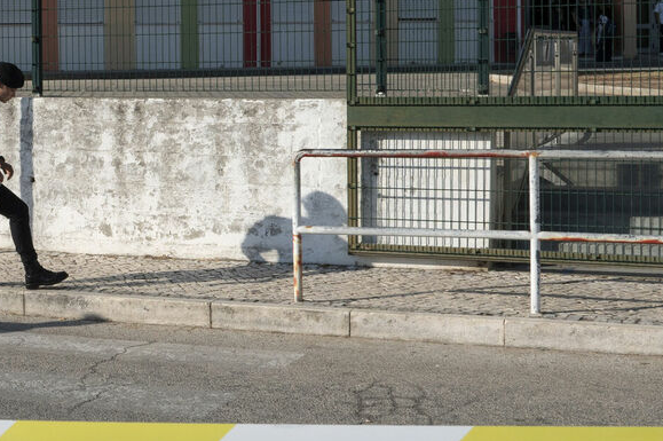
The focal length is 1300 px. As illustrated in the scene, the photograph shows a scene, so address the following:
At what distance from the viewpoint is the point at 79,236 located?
10.3m

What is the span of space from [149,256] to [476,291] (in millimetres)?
2797

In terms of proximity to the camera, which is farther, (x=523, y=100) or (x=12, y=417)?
(x=523, y=100)

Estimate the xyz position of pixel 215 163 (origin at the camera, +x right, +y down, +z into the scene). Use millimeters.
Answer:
(-882, -436, 9931)

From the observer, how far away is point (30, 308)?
28.2ft

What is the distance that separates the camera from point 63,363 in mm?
6979

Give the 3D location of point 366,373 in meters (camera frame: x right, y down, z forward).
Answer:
(0.18, 0.78, 6.80)

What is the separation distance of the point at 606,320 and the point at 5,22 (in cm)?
579

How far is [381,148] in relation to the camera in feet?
32.0

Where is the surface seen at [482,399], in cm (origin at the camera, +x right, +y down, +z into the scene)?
(70, 83, 624)

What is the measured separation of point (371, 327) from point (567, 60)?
308cm

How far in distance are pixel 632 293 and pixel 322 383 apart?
2843 mm

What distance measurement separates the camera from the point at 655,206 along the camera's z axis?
906cm

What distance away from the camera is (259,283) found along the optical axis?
904cm

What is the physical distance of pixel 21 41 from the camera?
1059 cm

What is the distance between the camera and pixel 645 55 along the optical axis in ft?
30.4

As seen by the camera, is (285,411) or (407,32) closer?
(285,411)

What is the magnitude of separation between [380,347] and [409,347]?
0.16 meters

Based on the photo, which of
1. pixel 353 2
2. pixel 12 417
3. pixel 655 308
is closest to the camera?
pixel 12 417

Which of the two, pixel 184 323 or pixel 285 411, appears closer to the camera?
pixel 285 411

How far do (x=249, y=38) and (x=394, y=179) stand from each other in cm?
167

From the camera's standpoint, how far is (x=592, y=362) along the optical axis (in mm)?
7176

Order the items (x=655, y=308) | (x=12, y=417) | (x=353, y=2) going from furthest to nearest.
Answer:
(x=353, y=2), (x=655, y=308), (x=12, y=417)
